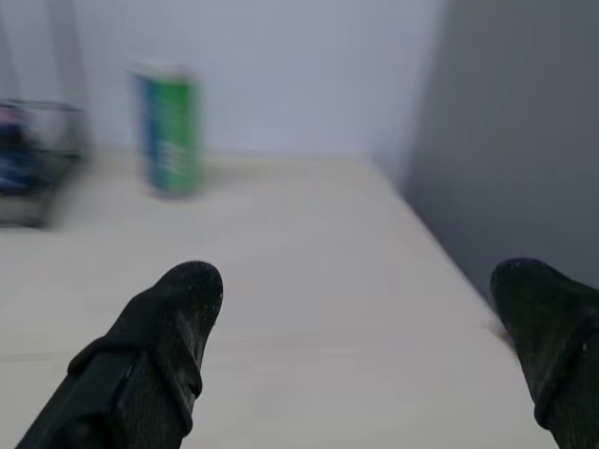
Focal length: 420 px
Query: I'm curious how wide the green can at (169, 131) is. Give it in inches. Tell me briefly.
Result: A gripper closing on the green can at (169, 131) needs an opening of about 2.3 in.
Query: How big is the green can at (169, 131) along its longest side (inches)? Tell me briefly.
Result: From one end to the other, the green can at (169, 131) is roughly 5.2 in.
Query: Find the distance between the green can at (169, 131) and the camera. Give it in inches. Tell me briefly.
Result: The distance between the lens and the green can at (169, 131) is 16.8 in.
